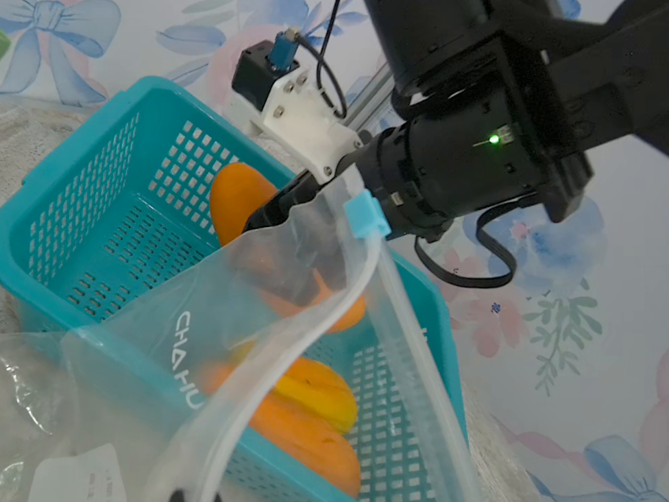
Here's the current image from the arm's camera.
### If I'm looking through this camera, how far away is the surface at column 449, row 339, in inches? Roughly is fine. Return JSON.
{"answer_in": 19}

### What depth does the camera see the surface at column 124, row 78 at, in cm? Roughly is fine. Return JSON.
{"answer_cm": 48}

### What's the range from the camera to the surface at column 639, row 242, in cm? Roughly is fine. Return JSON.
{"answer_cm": 62}

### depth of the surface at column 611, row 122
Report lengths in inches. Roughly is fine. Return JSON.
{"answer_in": 9}

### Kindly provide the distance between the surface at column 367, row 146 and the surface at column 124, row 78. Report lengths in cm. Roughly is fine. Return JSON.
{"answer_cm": 34}

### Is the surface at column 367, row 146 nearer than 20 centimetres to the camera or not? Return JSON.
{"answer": false}

